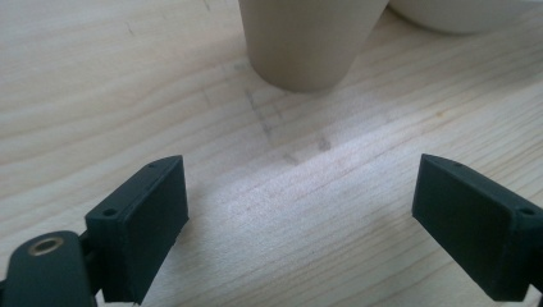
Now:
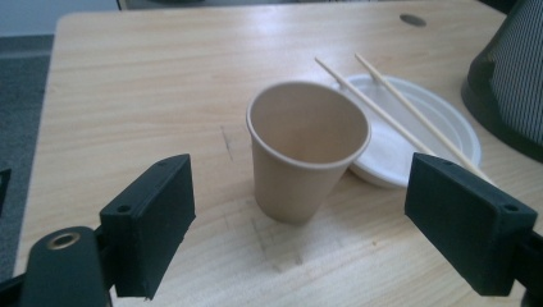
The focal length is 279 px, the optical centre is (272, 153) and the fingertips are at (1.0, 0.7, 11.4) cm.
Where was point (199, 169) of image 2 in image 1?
[159, 26]
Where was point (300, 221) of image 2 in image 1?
[322, 89]
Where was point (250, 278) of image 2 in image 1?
[249, 174]
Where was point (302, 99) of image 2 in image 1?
out of view
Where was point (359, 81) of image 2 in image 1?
out of view
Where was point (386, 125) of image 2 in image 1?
out of view
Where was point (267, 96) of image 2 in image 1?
out of view
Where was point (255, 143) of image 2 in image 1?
out of view
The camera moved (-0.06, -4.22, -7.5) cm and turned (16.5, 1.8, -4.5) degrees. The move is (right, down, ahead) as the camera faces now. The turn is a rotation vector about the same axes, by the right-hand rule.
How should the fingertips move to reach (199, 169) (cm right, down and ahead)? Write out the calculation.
In image 1: (159, 26)
Lens distortion: small
Without the rotation = (159, 26) rotated by (-16.5, -1.8, 4.5) degrees = (165, 105)
Shift in y = 105 - 169 = -64 px
Pixels from centre = 105 - 153 = -48 px
Depth = (focal length * move down - pixels from centre * move ahead) / shift = (279 * (-4.22) - (-48) * (-7.5)) / (-64) = (-1177.38 - 360) / (-64) = -1537.38 / (-64) = 24.0 cm
Right of the camera = (x - centre x) * depth / focal length = (199 - 272) * 24.0 / 279 = -6.3 cm
Down from the camera = (y - centre y) * depth / focal length = (169 - 153) * 24.0 / 279 = 1.4 cm
Offset = (right, down, depth) - fingertips = (-6.3, 1.4, 24.0) - (1.0, 0.7, 11.4) = (-7.3, 0.7, 12.6) cm
Would the fingertips close on that exact spot? no
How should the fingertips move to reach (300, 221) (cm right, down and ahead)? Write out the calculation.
In image 1: (322, 89)
Lens distortion: small
Without the rotation = (322, 89) rotated by (-16.5, -1.8, 4.5) degrees = (314, 174)
Shift in y = 174 - 221 = -47 px
Pixels from centre = 174 - 153 = 21 px
Depth = (focal length * move down - pixels from centre * move ahead) / shift = (279 * (-4.22) - 21 * (-7.5)) / (-47) = (-1177.38 - (-157.5)) / (-47) = -1019.88 / (-47) = 21.7 cm
Right of the camera = (x - centre x) * depth / focal length = (300 - 272) * 21.7 / 279 = 2.2 cm
Down from the camera = (y - centre y) * depth / focal length = (221 - 153) * 21.7 / 279 = 5.3 cm
Offset = (right, down, depth) - fingertips = (2.2, 5.3, 21.7) - (1.0, 0.7, 11.4) = (1.2, 4.6, 10.3) cm
Would the fingertips close on that exact spot? no
